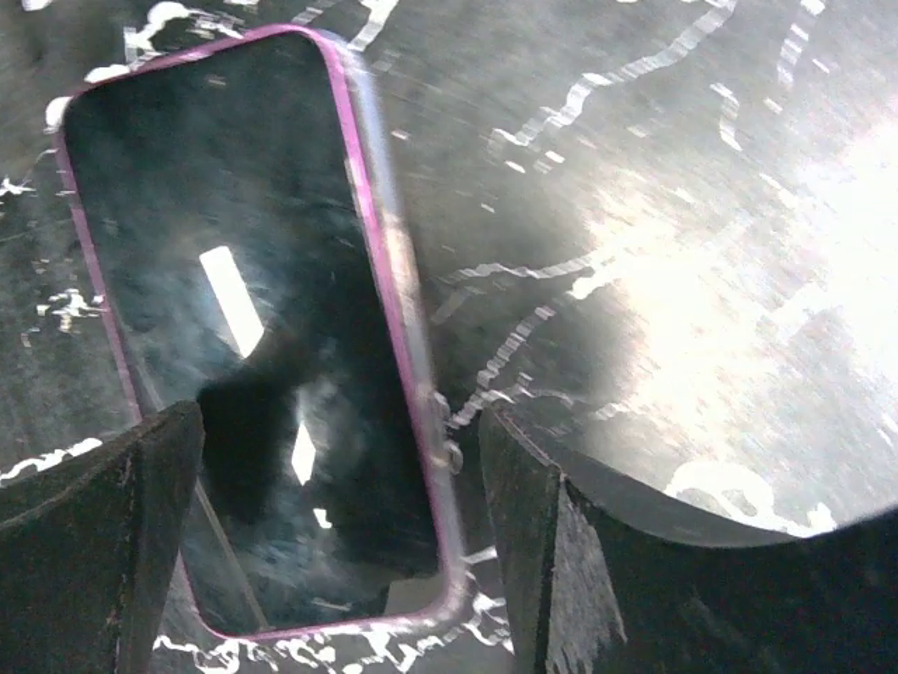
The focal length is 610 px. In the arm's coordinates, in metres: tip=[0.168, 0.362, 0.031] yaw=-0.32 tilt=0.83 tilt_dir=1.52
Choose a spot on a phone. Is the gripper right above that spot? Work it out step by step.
Phone: pixel (226, 160)
Spot straight below the gripper: (338, 415)
Gap right in the image ≈ -0.025 m
Gap up in the image ≈ 0.061 m
Image right, in the arm's axes = (cos(yaw), sin(yaw)) = (cos(-0.32), sin(-0.32)) = (0.949, -0.315)
Image up, in the arm's axes = (-sin(yaw), cos(yaw)) = (0.315, 0.949)
Move = gap right * image right + gap up * image up = -0.025 * (0.949, -0.315) + 0.061 * (0.315, 0.949) = (-0.005, 0.066) m
New position = tip + move = (0.168, 0.362) + (-0.005, 0.066) = (0.163, 0.428) m
Length of the move = sqrt((-0.005)^2 + 0.066^2) = 0.066 m
Lined up (within 0.02 m)? 0.066 >= 0.02, so no
